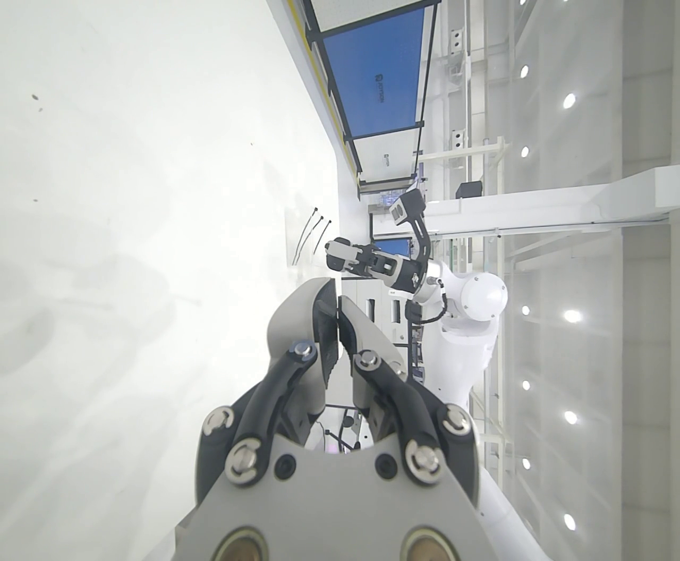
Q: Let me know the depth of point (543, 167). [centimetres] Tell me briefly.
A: Looking through the camera, point (543, 167) is about 330.0 centimetres away.
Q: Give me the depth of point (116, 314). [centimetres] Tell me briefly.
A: From the viewpoint of this photo, point (116, 314) is 15.2 centimetres away.
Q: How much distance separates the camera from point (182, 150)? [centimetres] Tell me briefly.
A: In this image, the depth of point (182, 150) is roughly 19.9 centimetres.
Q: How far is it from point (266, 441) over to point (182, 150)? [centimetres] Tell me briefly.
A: The distance from point (266, 441) to point (182, 150) is 23.6 centimetres.
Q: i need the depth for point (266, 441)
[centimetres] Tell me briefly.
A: Point (266, 441) is at a depth of 6.3 centimetres.
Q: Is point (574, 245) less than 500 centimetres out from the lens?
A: Yes.
